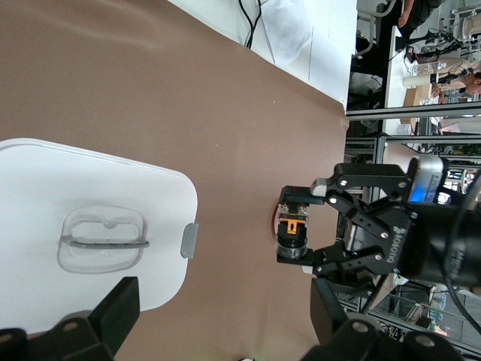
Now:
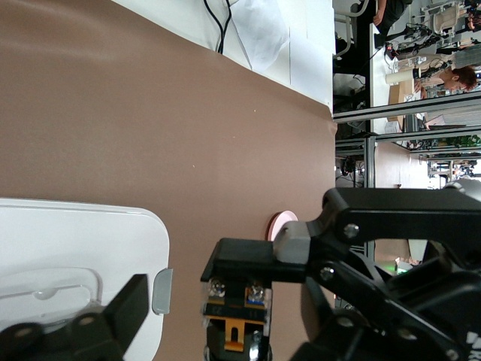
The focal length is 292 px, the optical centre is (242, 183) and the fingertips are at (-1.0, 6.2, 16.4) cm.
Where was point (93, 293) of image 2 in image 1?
[140, 231]
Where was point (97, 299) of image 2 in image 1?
[142, 236]
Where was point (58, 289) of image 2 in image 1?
[118, 223]
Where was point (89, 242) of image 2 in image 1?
[140, 192]
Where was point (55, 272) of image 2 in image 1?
[116, 210]
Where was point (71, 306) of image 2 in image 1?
[125, 237]
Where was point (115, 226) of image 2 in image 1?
[159, 182]
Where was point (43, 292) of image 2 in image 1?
[108, 223]
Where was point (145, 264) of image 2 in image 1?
[178, 216]
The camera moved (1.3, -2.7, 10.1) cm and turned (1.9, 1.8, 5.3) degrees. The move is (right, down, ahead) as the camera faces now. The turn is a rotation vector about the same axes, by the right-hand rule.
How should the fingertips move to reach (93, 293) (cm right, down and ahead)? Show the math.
Same point in image 1: (140, 231)
Lens distortion: small
With the camera's turn undone = (140, 231) rotated by (-1.9, -1.8, -5.3) degrees = (134, 251)
Disparity in y = 251 − 293 = -42 px
Pixels from centre = 251 − 183 = 68 px
Depth = (focal length × move down − pixels from centre × move ahead) / disparity = (292 × (-2.7) − 68 × 10.1) / (-42) = (-788.4 − 686.8) / (-42) = -1475.2 / (-42) = 35.1 cm
Right of the camera ≈ -18.1 cm
Down from the camera ≈ 13.4 cm
From the fingertips = (right, down, depth) − fingertips = (-18.1, 13.4, 35.1) − (-1.0, 6.2, 16.4) = (-17.1, 7.2, 18.7) cm
Is that point where the fingertips would close? no
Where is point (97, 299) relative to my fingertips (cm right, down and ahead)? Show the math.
Same point in image 1: (142, 236)
Lens distortion: small
With the camera's turn undone = (142, 236) rotated by (-1.9, -1.8, -5.3) degrees = (137, 256)
Disparity in y = 256 − 299 = -43 px
Pixels from centre = 256 − 183 = 73 px
Depth = (focal length × move down − pixels from centre × move ahead) / disparity = (292 × (-2.7) − 73 × 10.1) / (-43) = (-788.4 − 737.3) / (-43) = -1525.7 / (-43) = 35.5 cm
Right of the camera ≈ -17.9 cm
Down from the camera ≈ 14.3 cm
From the fingertips = (right, down, depth) − fingertips = (-17.9, 14.3, 35.5) − (-1.0, 6.2, 16.4) = (-16.9, 8.1, 19.1) cm
Is that point where the fingertips would close? no
